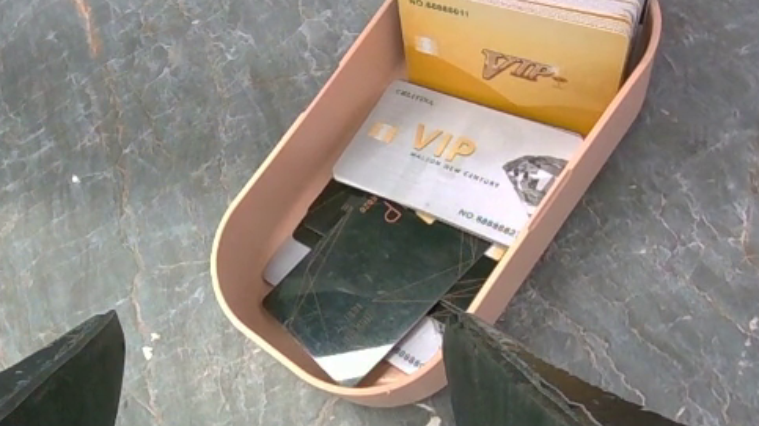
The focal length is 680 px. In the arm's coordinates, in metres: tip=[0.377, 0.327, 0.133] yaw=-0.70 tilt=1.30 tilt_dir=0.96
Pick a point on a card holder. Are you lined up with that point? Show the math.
Card holder: pixel (271, 205)
Going straight down, the gripper lands at: (378, 409)
Error right in the image: about -0.037 m
Error up in the image: about 0.081 m
Image right, in the arm's axes = (cos(yaw), sin(yaw)) = (cos(-0.70), sin(-0.70)) = (0.765, -0.644)
Image up, in the arm's axes = (-sin(yaw), cos(yaw)) = (0.644, 0.765)
Move = error right * image right + error up * image up = -0.037 * (0.765, -0.644) + 0.081 * (0.644, 0.765) = (0.024, 0.086) m
New position = tip + move = (0.377, 0.327) + (0.024, 0.086) = (0.401, 0.413) m
Length of the move = sqrt(0.024^2 + 0.086^2) = 0.089 m
Lined up (within 0.02 m)? 0.089 >= 0.02, so no
